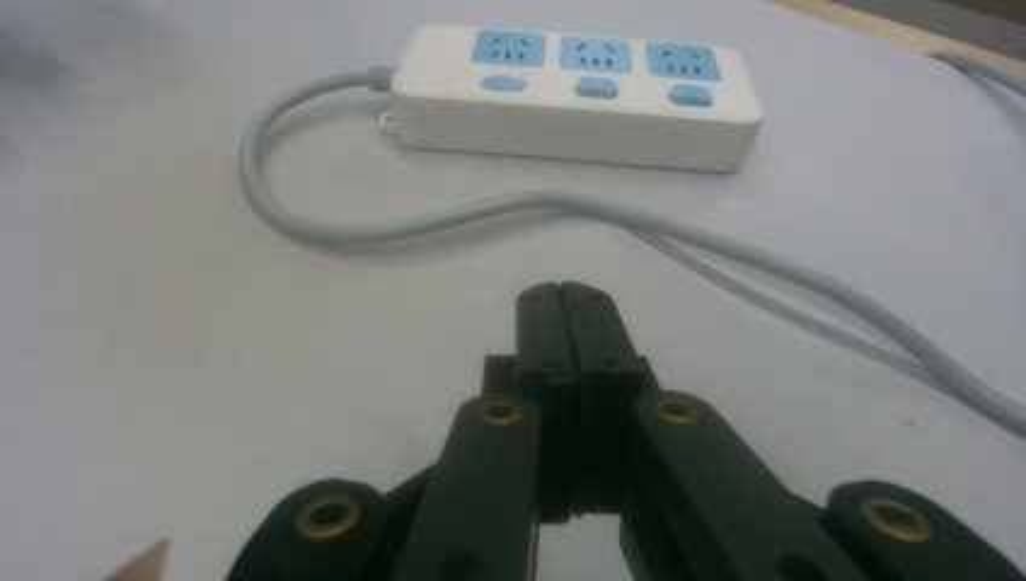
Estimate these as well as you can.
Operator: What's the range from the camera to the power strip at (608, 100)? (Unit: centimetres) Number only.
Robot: 23.1
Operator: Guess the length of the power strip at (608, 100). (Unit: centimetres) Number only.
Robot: 16.2
